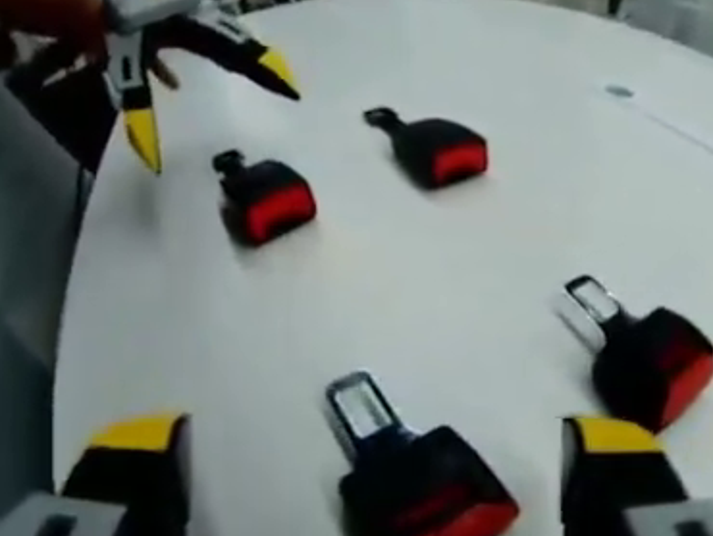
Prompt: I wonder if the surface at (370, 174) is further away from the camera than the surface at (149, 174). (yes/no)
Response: No.

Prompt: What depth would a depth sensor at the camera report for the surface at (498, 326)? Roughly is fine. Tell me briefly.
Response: Close to 186 mm.

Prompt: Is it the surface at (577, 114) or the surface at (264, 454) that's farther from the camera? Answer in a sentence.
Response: The surface at (577, 114) lies farther out.

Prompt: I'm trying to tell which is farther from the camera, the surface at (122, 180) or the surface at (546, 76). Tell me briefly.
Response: the surface at (546, 76)

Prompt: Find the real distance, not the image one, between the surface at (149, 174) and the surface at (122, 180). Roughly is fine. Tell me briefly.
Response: Around 35 mm, point to point.

